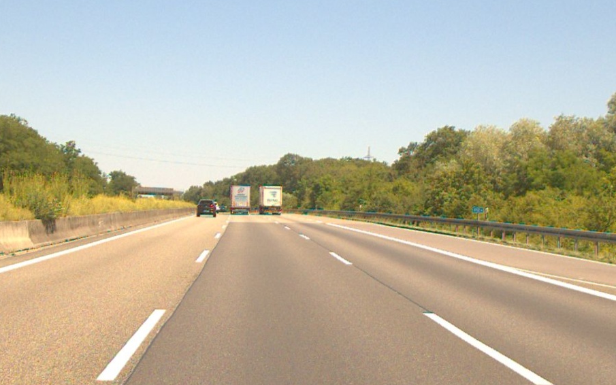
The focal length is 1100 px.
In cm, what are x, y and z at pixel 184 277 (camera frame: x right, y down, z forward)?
(-243, 160, 2157)

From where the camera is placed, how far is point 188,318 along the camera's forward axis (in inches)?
554

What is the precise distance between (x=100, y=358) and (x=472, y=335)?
450 centimetres

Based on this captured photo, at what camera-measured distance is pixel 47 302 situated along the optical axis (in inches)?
630

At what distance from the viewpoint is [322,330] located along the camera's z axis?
13.0 m

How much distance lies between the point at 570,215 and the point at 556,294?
28019 millimetres

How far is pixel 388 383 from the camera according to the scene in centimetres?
929

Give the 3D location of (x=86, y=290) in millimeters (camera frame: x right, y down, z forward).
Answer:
(-3674, 1547, 18148)

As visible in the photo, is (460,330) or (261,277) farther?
(261,277)

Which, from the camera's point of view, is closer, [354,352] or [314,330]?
[354,352]

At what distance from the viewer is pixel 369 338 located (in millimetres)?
12218

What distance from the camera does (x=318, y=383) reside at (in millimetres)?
9122

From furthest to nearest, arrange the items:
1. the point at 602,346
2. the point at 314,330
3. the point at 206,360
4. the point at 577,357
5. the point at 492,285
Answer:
the point at 492,285 → the point at 314,330 → the point at 602,346 → the point at 577,357 → the point at 206,360

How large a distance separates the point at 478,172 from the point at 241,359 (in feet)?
230

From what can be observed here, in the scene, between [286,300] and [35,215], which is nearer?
[286,300]

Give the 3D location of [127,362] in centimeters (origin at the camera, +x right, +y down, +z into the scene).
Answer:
(-168, 151, 1021)

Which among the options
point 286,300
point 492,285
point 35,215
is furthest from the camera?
point 35,215

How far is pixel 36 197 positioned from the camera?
35.9 m

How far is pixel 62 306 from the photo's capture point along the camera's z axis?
1539cm

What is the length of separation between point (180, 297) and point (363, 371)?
759cm

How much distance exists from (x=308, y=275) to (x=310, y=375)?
12.8 m

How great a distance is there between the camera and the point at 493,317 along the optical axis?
48.5 feet

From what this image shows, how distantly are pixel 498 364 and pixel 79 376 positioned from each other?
391cm
